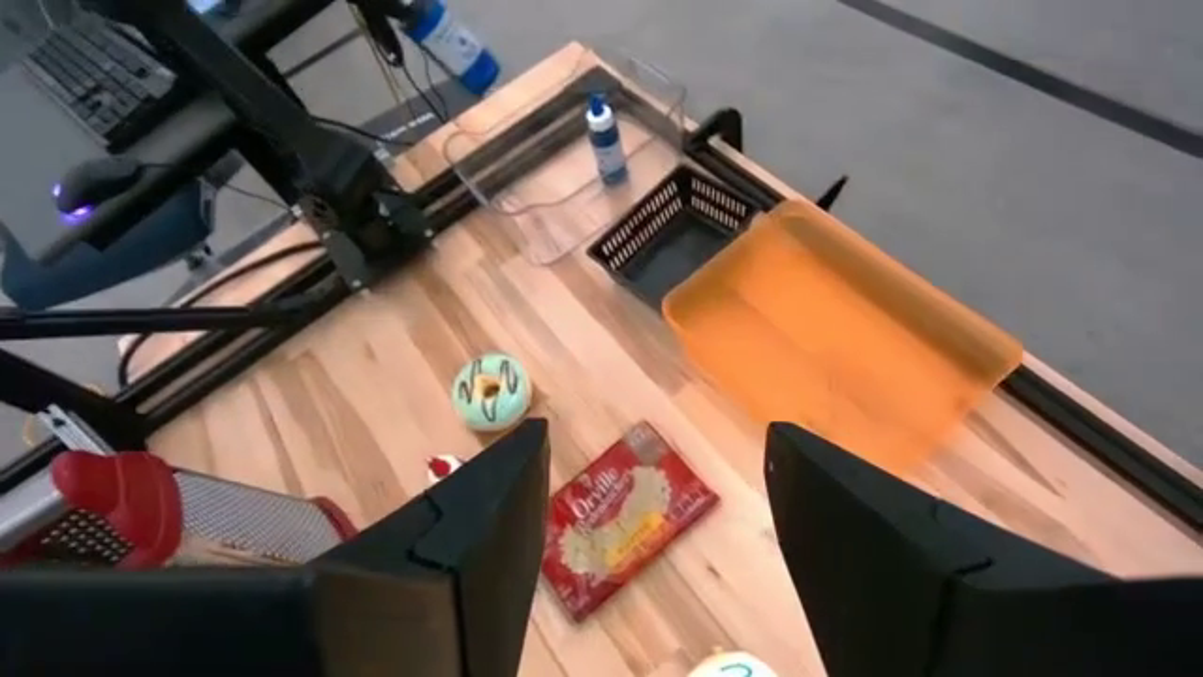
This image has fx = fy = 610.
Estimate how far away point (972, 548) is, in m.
0.062
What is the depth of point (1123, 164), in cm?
159.1
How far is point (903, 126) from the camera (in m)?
1.807
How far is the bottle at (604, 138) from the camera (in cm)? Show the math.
True span ≈ 11.0 cm
Opposite edges: (594, 92), (614, 182)
Span in the image = sqrt((614 - 594)^2 + (182 - 92)^2) = 92 px
Depth = focal length * true span / span in the image = 610 * 11.0 / 92 = 72.9 cm
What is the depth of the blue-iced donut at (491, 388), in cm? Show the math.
True span ≈ 7.7 cm
Opposite edges: (457, 410), (526, 376)
Span in the image = sqrt((526 - 457)^2 + (410 - 376)^2) = 77 px
Depth = focal length * true span / span in the image = 610 * 7.7 / 77 = 61.0 cm
